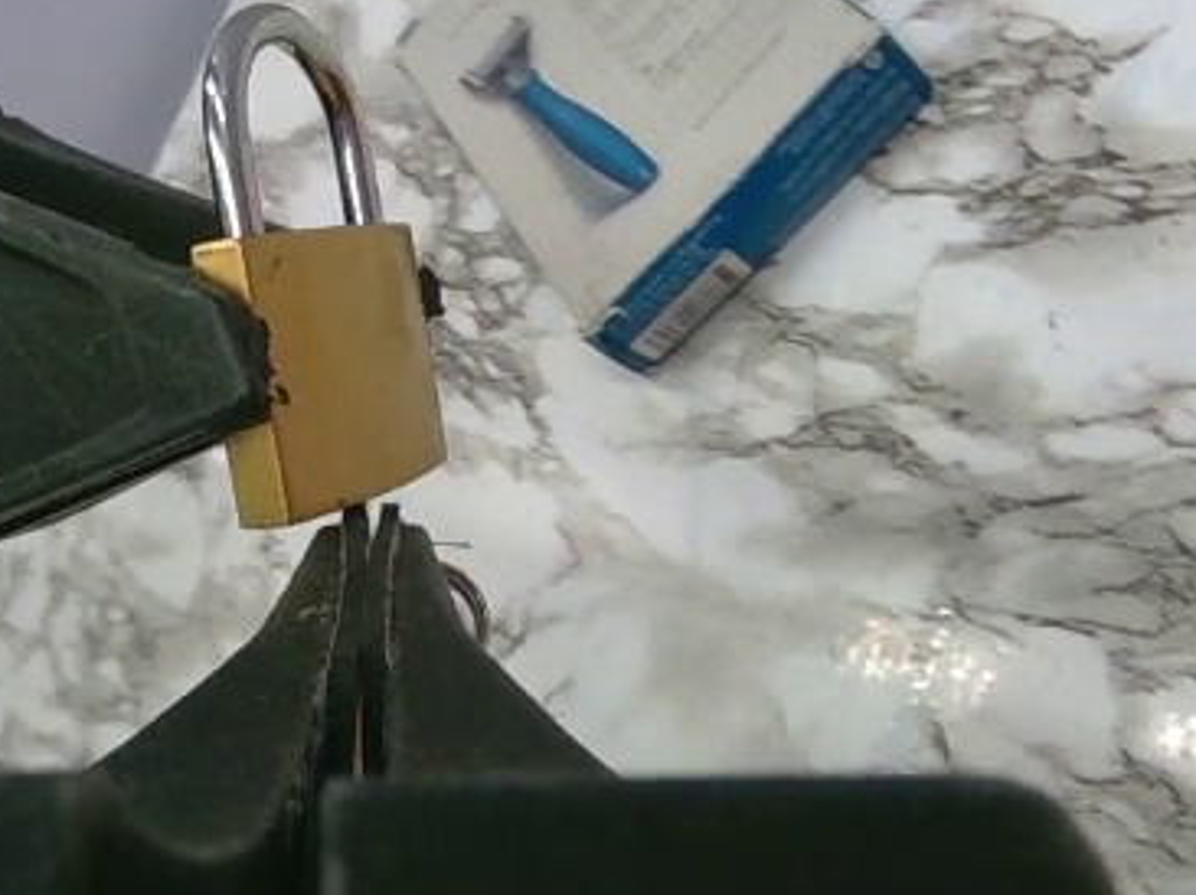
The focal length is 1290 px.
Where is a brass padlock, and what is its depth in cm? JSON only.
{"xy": [351, 429], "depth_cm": 14.4}
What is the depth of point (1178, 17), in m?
0.31
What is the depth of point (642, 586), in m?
0.36
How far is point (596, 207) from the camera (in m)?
0.38
